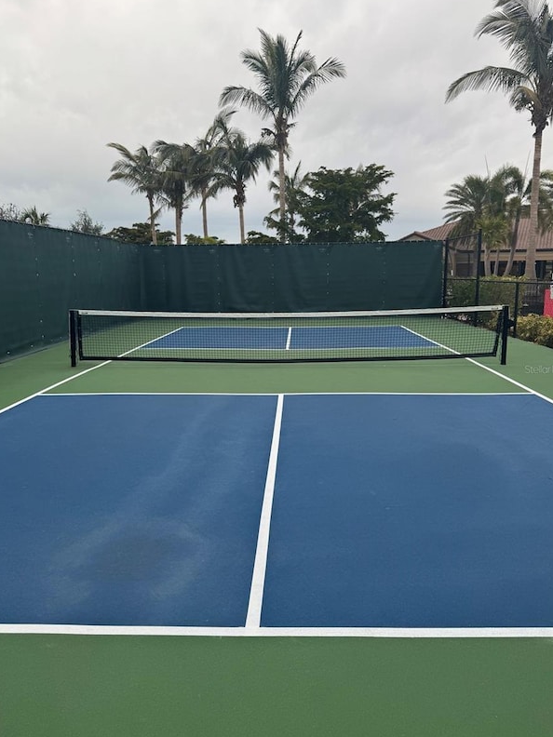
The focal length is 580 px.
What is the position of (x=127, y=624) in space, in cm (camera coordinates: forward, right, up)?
(310, -81, -138)

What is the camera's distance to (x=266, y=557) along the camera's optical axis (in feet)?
12.5

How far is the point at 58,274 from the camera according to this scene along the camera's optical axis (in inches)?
531

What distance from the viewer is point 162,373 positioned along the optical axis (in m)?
9.84

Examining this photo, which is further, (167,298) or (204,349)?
(167,298)

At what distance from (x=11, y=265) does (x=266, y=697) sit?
10901 millimetres

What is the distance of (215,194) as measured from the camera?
36.6m

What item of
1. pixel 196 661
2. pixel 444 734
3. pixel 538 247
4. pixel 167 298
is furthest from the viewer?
pixel 538 247

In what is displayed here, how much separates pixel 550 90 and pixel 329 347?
13391 millimetres

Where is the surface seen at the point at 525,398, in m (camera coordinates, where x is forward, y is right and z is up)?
(7.92, 3.42, -0.41)

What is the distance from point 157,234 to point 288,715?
52876 mm

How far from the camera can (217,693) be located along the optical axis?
2604mm

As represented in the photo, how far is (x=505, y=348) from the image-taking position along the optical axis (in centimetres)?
1042

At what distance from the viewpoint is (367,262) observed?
19.8 metres

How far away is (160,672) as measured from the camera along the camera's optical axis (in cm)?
274

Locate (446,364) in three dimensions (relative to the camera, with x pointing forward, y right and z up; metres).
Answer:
(10.55, 3.11, 0.08)

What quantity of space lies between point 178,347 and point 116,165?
28.1m

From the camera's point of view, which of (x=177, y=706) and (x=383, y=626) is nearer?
(x=177, y=706)

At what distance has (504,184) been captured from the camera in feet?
136

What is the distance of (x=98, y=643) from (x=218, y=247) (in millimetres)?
18136

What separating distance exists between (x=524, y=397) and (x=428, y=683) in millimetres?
6076

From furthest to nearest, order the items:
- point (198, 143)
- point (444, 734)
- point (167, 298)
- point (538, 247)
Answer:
point (538, 247)
point (198, 143)
point (167, 298)
point (444, 734)

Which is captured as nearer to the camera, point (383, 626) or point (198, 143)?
point (383, 626)
